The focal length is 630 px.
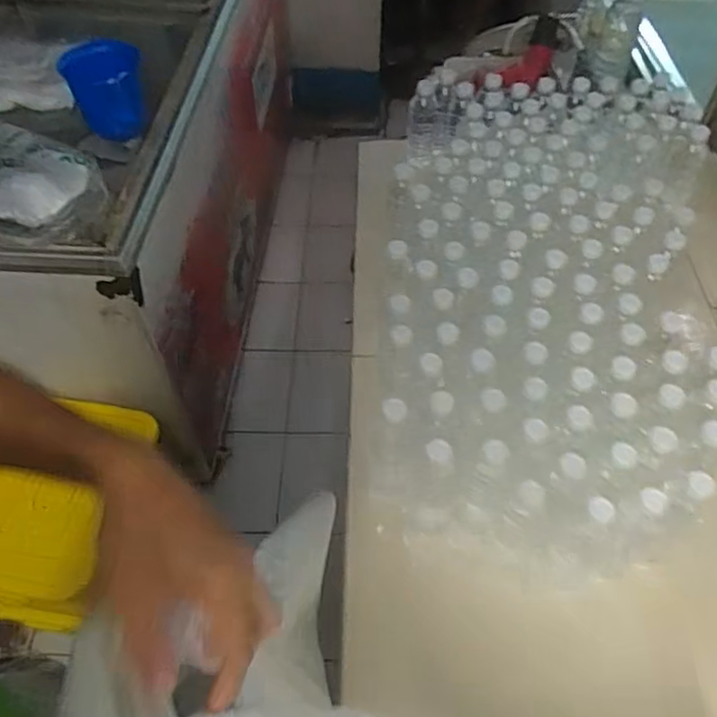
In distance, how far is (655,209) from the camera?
979 millimetres

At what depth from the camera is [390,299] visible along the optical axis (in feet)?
2.778

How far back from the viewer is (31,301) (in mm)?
1163

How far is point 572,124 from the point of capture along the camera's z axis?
1.152 metres

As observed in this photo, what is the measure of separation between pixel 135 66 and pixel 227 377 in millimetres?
859

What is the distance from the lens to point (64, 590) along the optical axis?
1.169 metres

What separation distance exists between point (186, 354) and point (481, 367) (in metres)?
0.814

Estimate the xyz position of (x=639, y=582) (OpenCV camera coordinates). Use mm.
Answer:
(369, 295, 835)

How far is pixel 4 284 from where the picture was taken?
1142mm

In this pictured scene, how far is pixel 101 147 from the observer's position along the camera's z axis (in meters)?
1.297

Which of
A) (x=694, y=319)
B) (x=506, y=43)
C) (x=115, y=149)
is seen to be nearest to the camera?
(x=694, y=319)

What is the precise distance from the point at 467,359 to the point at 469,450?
4.63 inches

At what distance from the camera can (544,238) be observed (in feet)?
3.175

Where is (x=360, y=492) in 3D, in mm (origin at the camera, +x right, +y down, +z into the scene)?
(3, 188, 892)

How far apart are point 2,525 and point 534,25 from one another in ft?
5.842

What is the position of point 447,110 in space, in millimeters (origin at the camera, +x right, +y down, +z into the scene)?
(173, -485, 1239)

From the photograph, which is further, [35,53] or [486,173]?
[35,53]

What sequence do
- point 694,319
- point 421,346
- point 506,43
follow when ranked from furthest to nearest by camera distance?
point 506,43, point 694,319, point 421,346

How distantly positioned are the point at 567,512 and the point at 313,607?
0.286 m

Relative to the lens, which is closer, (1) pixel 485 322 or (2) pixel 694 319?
(1) pixel 485 322

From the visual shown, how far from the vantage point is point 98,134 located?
4.205 ft

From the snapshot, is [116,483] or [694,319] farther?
[694,319]

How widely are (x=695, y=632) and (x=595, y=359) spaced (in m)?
0.360
